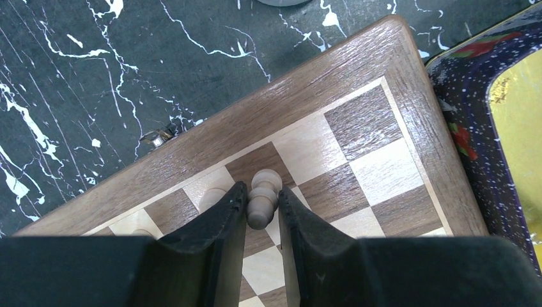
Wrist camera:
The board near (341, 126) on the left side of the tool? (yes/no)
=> no
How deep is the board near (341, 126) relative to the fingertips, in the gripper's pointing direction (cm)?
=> 2.1 centimeters
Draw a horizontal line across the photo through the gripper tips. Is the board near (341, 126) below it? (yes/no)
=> no
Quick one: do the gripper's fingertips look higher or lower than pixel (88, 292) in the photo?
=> higher
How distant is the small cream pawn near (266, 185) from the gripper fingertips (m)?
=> 0.005 meters
